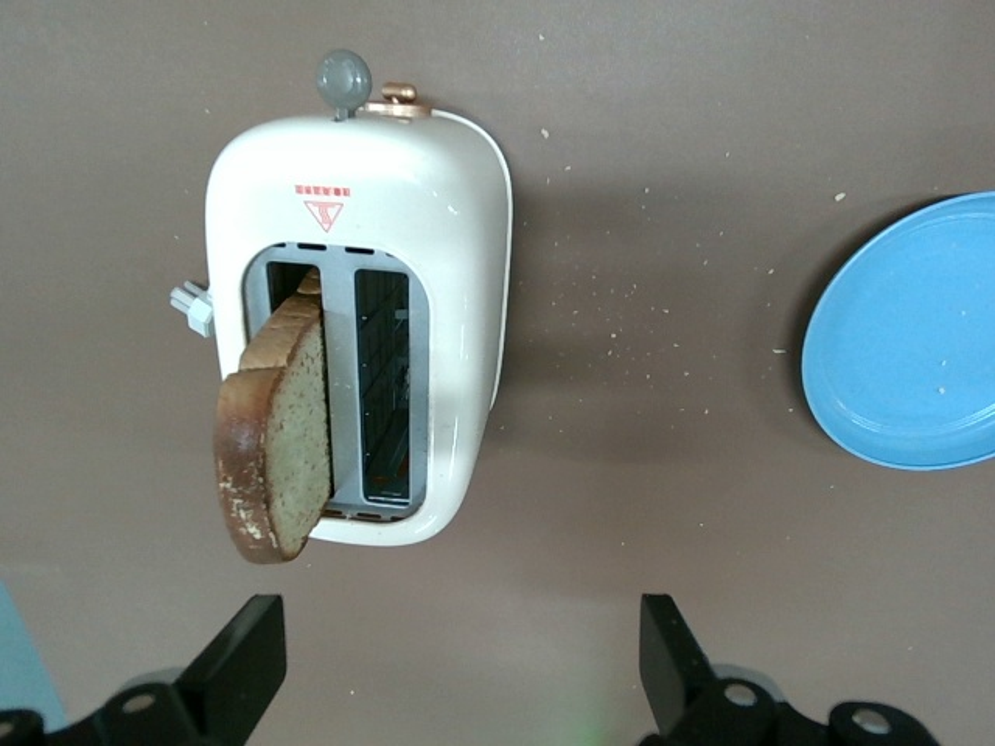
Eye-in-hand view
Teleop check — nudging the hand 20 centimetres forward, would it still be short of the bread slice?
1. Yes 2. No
2
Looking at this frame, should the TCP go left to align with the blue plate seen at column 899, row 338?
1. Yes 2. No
2
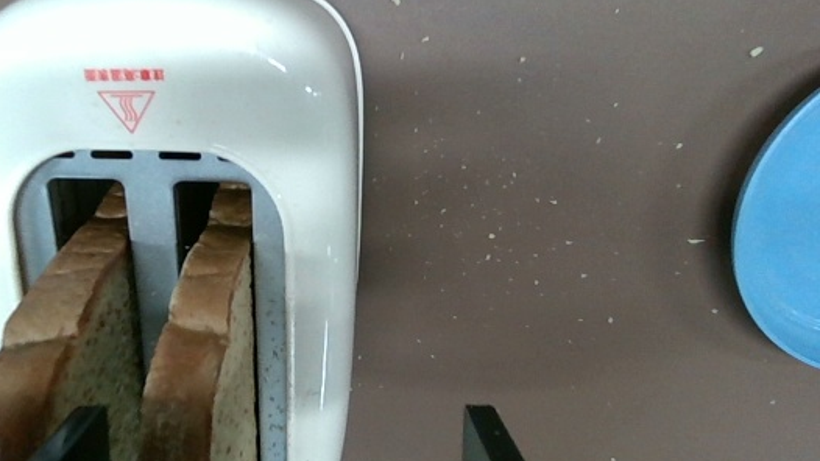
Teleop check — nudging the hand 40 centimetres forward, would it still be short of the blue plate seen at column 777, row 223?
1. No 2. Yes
1
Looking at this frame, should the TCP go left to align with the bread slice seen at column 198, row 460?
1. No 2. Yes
2
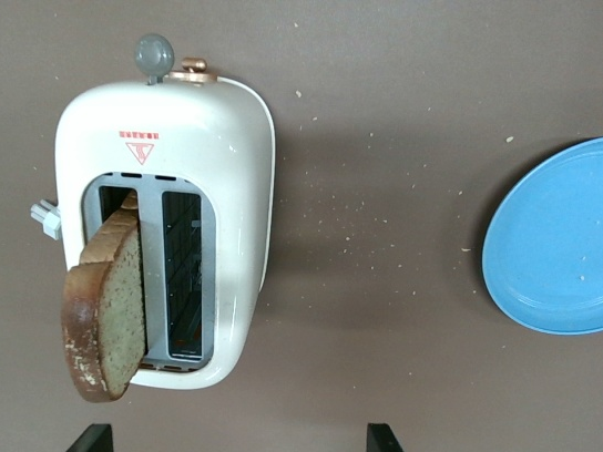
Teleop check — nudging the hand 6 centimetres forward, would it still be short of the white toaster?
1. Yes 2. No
1
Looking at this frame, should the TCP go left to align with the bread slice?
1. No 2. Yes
2
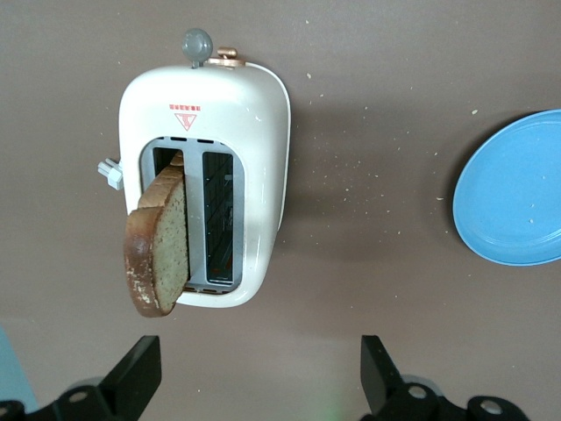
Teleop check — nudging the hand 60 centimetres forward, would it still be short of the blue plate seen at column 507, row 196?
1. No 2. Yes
1
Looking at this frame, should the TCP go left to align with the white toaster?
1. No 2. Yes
2
